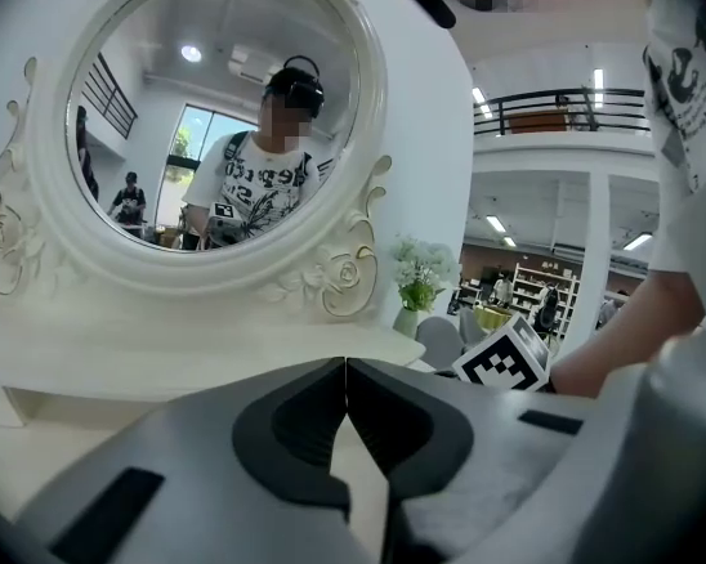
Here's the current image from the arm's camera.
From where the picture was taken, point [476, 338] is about 103.9 centimetres away.
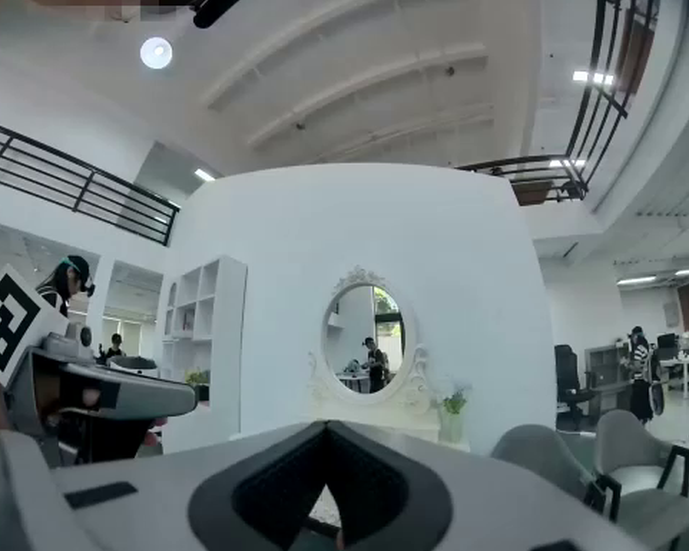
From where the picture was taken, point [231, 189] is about 211.0 centimetres away.
